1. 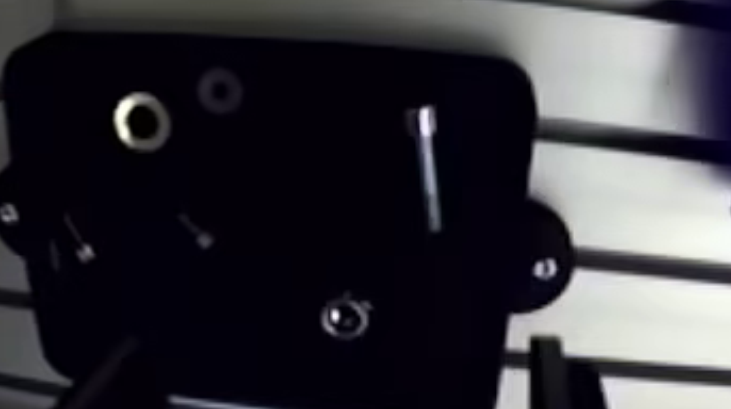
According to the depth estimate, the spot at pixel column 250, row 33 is 29.0 cm from the camera.
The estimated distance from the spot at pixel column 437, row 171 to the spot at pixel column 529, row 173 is 3.3 cm.
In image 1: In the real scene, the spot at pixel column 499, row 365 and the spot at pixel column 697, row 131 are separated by 11.8 cm, point to point.
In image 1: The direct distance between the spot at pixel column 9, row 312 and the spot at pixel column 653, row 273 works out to 28.9 cm.
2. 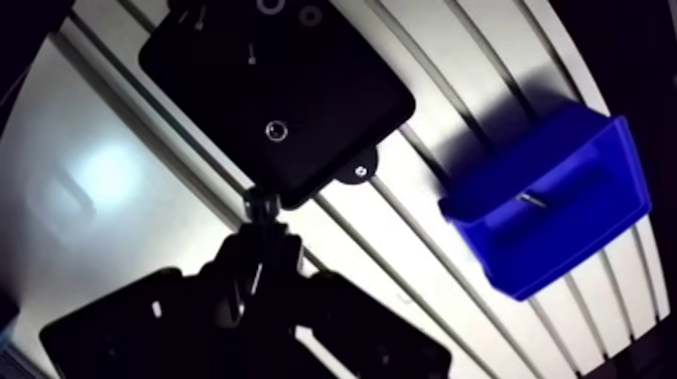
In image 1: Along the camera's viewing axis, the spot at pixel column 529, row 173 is 28.1 cm out.
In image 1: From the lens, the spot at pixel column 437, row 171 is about 29.1 cm away.
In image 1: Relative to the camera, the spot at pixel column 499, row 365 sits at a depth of 31.3 cm.
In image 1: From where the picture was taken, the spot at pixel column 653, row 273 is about 30.5 cm away.
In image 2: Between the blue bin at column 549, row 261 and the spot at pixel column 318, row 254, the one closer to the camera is the blue bin at column 549, row 261.
